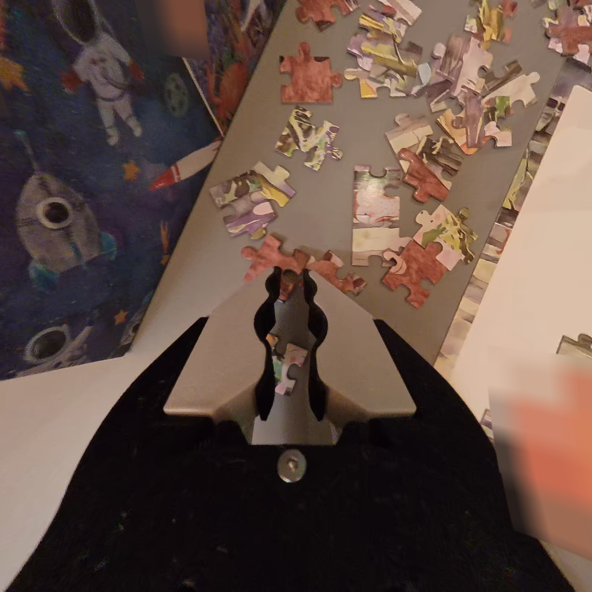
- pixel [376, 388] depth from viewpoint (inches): 2.8
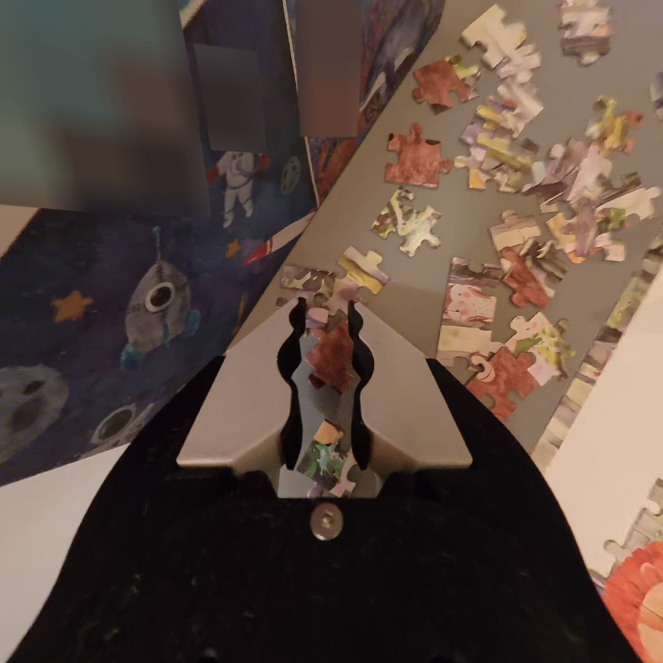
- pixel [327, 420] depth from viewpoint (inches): 6.3
